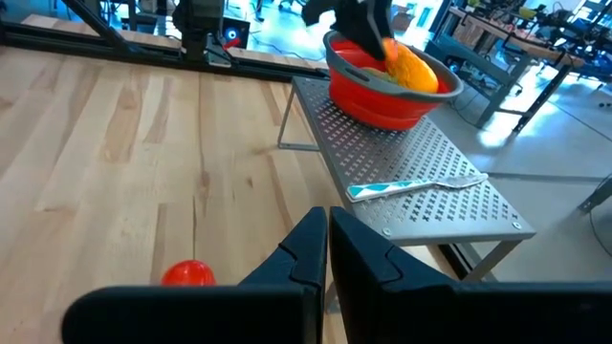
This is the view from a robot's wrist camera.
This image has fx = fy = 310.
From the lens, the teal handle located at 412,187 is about 337mm away.
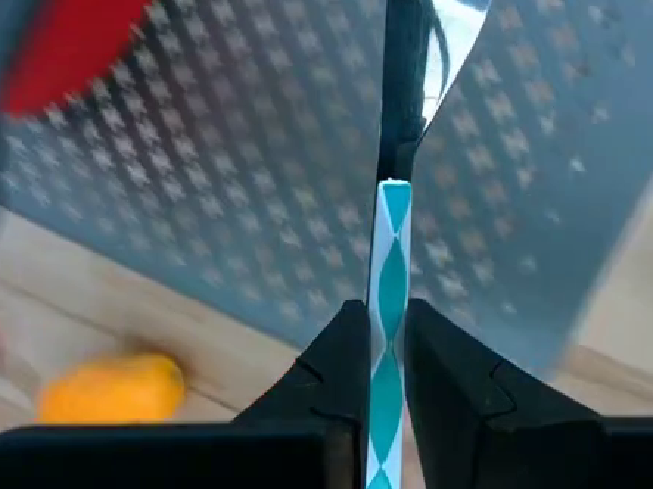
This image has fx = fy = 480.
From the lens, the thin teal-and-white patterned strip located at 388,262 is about 100mm away.
